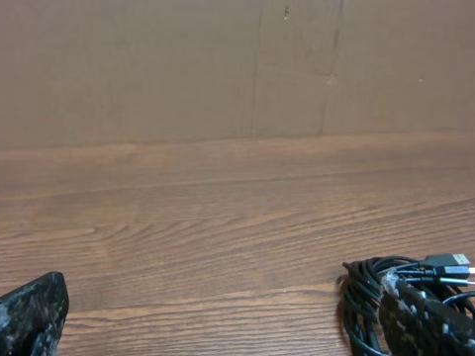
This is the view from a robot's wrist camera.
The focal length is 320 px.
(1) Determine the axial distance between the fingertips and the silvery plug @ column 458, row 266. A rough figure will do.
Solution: 17 centimetres.
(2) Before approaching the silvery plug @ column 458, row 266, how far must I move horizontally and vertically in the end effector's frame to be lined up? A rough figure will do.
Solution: Right: 22 centimetres; down: 14 centimetres.
